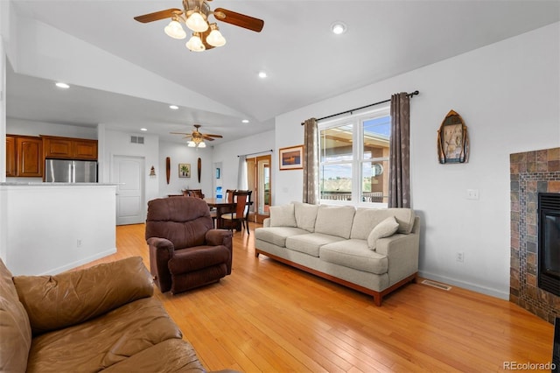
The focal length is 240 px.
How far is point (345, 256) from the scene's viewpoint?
268 cm

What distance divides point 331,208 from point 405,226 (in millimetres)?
1082

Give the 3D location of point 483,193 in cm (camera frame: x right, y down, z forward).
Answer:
(228, 8, 270)

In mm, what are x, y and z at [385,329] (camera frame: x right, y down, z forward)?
(893, 1212, 2045)

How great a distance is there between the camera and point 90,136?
21.7 feet

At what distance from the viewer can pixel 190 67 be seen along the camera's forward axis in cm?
405

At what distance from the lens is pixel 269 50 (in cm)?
331

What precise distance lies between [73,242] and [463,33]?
5.58 metres

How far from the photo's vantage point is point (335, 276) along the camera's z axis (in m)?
2.82

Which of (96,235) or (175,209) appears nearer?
(175,209)

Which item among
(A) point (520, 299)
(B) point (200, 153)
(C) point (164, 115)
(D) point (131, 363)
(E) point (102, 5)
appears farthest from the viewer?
(B) point (200, 153)

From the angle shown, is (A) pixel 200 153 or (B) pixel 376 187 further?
(A) pixel 200 153

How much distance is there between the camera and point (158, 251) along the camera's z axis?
2568 mm

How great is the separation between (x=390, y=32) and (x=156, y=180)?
280 inches

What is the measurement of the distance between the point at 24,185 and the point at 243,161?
17.7 feet

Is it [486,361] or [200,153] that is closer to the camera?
[486,361]

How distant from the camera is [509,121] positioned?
8.31ft

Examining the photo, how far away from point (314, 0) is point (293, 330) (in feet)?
10.4

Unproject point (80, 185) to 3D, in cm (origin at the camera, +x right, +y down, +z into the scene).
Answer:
(-298, -2, 360)

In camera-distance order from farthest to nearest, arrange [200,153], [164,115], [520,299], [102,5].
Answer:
1. [200,153]
2. [164,115]
3. [102,5]
4. [520,299]

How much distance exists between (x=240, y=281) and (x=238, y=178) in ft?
16.9

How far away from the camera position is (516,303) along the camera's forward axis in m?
2.42

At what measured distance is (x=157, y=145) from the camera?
7.41 m
